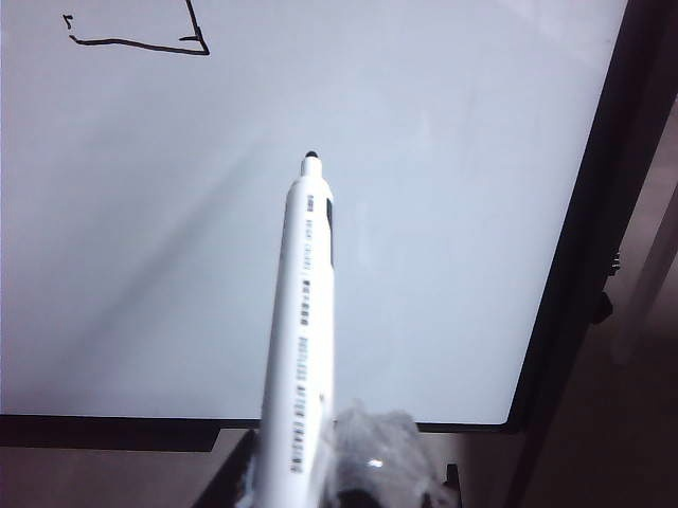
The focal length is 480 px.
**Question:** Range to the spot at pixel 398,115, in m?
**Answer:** 0.305

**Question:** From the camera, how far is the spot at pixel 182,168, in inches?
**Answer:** 13.2

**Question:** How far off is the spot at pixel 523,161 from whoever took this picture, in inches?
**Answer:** 12.8

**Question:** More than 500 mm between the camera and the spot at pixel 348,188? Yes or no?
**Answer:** No.

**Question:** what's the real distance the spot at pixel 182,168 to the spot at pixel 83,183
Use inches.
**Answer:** 3.0

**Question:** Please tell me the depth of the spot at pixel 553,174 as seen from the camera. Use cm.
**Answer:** 33.1

